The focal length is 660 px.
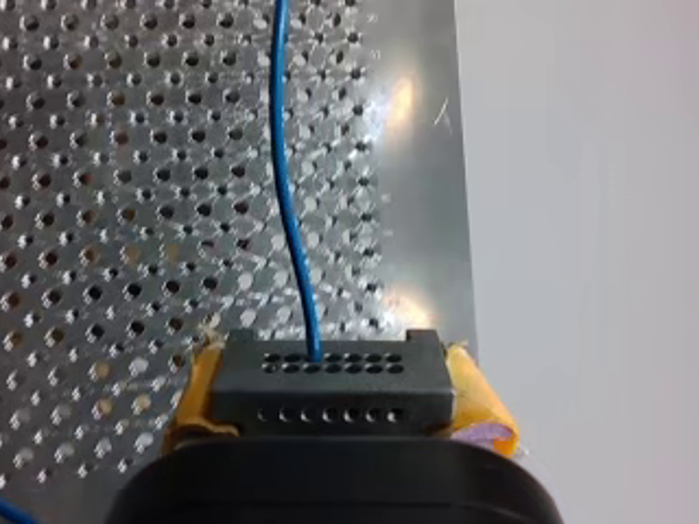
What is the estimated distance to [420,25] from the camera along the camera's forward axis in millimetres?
385

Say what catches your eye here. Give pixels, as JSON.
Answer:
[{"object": "connector", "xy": [330, 383]}]

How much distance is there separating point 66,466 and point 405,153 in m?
0.250

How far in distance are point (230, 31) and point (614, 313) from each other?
28.8cm

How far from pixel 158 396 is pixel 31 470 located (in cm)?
7.2

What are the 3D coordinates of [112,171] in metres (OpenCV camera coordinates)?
(-0.125, -0.048, 0.344)

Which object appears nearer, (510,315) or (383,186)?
(383,186)

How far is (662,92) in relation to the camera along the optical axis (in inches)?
16.98

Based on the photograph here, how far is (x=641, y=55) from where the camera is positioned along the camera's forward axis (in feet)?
1.400

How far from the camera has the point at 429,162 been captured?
384 mm

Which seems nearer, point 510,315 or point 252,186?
point 252,186

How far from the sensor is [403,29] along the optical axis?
0.382 m

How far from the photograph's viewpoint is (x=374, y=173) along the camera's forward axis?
0.377 meters

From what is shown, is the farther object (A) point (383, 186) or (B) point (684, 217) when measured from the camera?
(B) point (684, 217)

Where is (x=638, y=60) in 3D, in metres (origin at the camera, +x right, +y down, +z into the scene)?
(0.181, -0.127, 0.427)

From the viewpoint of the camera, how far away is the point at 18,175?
334mm

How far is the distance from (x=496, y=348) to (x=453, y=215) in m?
0.086

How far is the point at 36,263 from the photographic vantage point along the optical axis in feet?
1.098
